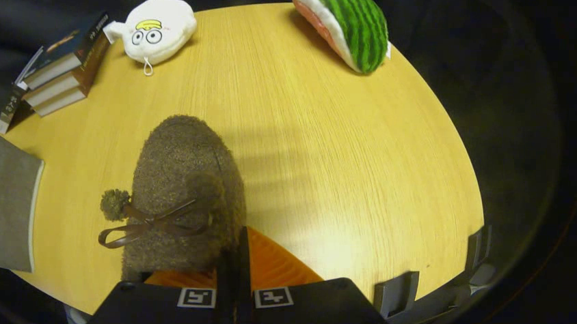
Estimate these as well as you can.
Input: How far does the brown shoe at (x=185, y=186) lie from the point of view of this shot in metres? No need to be exact.
Output: 0.12 m
Input: What's the camera depth reading for the tabletop at (x=339, y=145) in metres? No need to be exact.
Output: 0.29 m
Input: From the camera, how far is the point at (x=172, y=80) in metres? No need to be exact.
Output: 0.33 m
Input: How far is the point at (x=83, y=267) from where the picture was taken in metres? No need to be exact.
Output: 0.18 m
Input: How far into the scene is the point at (x=304, y=164), counting from the camera in metres? No need to be exact.
Output: 0.27 m
Input: How far is the point at (x=385, y=48) to the tabletop at (x=339, y=145) in metres? No need to be exact.
Output: 0.21 m
Input: Distance of the point at (x=119, y=77) relative to the brown shoe at (x=185, y=186) in metres? No need to be exact.
Output: 0.40 m
Input: distance from camera to the point at (x=119, y=77) in metres? No need to be exact.
Output: 0.33 m
